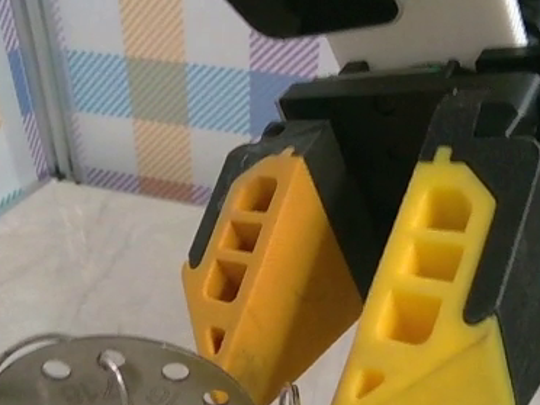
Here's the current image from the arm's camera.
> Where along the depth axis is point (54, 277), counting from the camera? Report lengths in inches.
Close to 24.3 inches.
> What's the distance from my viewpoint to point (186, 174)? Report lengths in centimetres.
Point (186, 174) sits about 84.0 centimetres away.
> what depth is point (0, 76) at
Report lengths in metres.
Looks like 0.763 metres.
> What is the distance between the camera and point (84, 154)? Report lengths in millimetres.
Around 880 millimetres.
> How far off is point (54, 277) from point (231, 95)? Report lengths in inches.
~12.6 inches
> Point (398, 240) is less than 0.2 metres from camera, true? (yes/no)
Yes.
